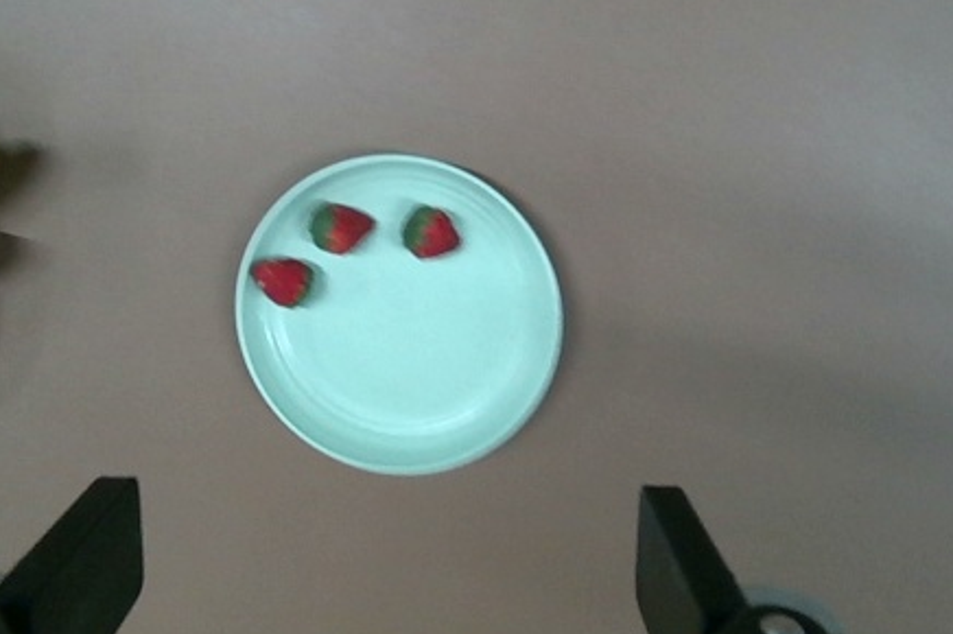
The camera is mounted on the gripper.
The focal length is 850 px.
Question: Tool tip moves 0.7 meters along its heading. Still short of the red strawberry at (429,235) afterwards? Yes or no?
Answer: No.

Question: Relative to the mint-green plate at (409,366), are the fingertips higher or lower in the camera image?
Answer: In the camera image, the fingertips appear lower than the mint-green plate at (409,366).

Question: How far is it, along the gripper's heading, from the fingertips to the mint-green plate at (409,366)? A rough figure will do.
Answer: 37 centimeters.

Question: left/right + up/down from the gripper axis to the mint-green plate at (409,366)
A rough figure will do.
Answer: Left 1 centimeter; down 7 centimeters.

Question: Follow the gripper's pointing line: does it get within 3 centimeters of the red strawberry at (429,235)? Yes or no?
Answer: Yes.

